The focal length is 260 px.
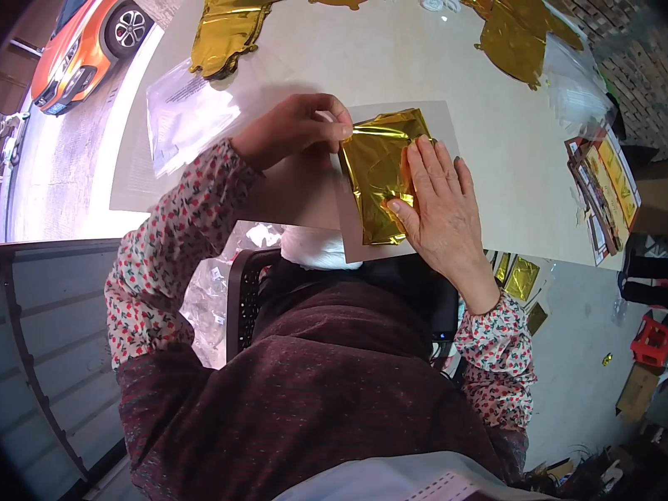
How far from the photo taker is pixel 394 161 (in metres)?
0.281

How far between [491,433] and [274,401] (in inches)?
9.30

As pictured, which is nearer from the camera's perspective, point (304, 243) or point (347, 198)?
point (347, 198)

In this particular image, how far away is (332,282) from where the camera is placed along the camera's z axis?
0.468 meters

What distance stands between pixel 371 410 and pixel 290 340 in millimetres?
126

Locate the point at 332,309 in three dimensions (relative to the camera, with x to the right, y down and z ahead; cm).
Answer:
(-0.3, 8.9, 38.4)

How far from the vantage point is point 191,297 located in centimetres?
122.2

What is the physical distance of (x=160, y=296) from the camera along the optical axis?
0.758 feet

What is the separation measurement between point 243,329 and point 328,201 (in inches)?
12.93

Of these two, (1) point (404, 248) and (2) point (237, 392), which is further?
(1) point (404, 248)

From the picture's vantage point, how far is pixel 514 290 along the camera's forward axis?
2.417ft

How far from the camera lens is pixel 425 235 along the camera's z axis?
262 millimetres

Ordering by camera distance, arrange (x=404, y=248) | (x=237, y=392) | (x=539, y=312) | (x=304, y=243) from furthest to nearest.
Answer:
(x=539, y=312) → (x=304, y=243) → (x=404, y=248) → (x=237, y=392)

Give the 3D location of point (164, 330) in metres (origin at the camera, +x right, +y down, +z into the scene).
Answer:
(-0.173, 0.081, 0.209)

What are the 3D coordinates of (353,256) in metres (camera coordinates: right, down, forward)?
(0.023, 0.006, 0.299)

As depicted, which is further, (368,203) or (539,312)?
(539,312)

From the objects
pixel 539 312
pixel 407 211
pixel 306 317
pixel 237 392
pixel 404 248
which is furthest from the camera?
pixel 539 312

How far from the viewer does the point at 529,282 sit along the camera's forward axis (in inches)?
28.35

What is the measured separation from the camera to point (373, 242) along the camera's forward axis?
28.7 centimetres

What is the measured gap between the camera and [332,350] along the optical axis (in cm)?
28.0

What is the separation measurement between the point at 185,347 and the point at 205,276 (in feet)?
3.612

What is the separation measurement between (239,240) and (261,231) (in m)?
0.131

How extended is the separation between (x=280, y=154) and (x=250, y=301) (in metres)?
0.344
